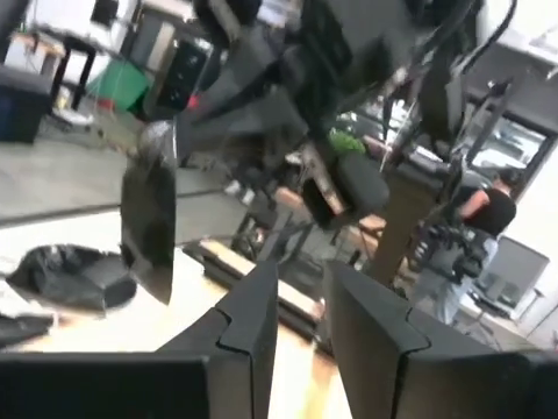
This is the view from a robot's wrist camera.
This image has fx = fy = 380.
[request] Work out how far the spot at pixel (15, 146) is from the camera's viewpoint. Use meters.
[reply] Approximately 2.937 meters.
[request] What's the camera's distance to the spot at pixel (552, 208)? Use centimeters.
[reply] Looks like 372.4 centimeters.
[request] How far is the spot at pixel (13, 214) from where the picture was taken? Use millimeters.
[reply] About 2091 millimeters.
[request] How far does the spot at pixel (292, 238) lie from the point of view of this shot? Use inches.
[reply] Its depth is about 108.6 inches.
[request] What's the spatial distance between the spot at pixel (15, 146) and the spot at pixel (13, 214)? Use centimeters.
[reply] Straight line: 116.5 centimeters.
